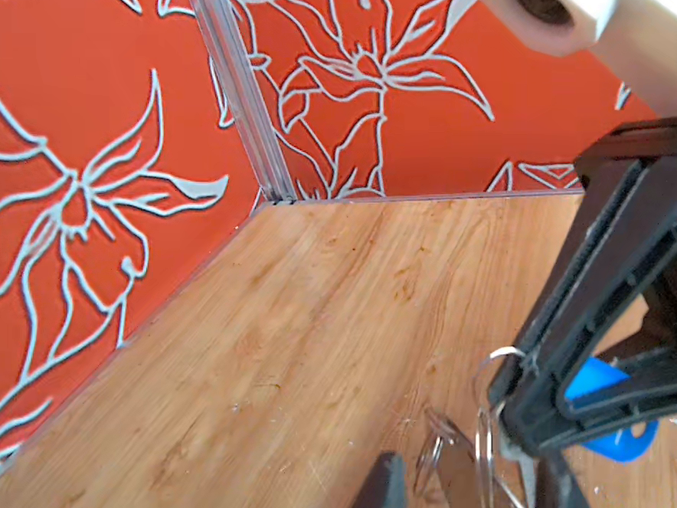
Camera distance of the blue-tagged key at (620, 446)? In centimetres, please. 13.7 cm
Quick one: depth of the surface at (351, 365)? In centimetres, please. 47.9 cm
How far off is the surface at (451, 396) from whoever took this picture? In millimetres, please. 413 mm
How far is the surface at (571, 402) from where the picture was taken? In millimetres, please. 130 mm
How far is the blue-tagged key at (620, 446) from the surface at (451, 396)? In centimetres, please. 28.1 cm
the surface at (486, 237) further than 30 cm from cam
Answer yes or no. yes
